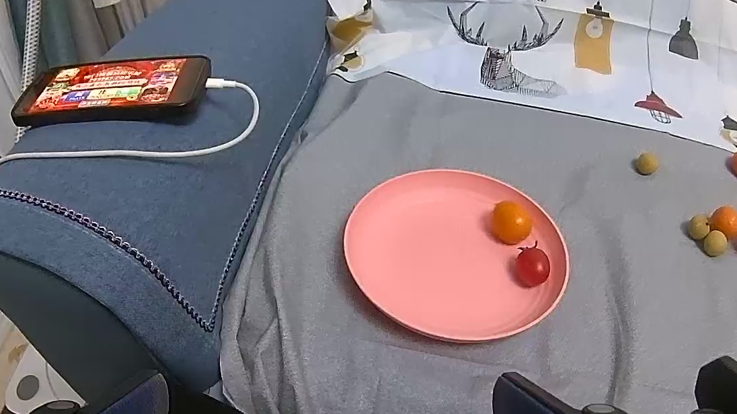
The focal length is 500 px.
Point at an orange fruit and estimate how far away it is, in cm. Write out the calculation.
Pixel: (512, 221)
Edge pixels: (494, 206), (526, 238)
Size in the image = sqrt((526 - 494)^2 + (238 - 206)^2) = 45 px
Physical size: about 4.2 cm
Distance from the camera = focal length * physical size / size in the image = 500 * 4.2 / 45 = 46.7 cm
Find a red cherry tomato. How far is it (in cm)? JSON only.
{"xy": [532, 267], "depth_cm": 40.9}
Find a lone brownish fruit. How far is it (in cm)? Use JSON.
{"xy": [647, 164], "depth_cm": 51.1}
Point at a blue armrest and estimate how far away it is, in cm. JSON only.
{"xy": [146, 210], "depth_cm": 31.0}
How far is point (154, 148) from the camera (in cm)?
33.4
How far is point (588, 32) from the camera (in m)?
0.658
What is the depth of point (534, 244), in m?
0.439
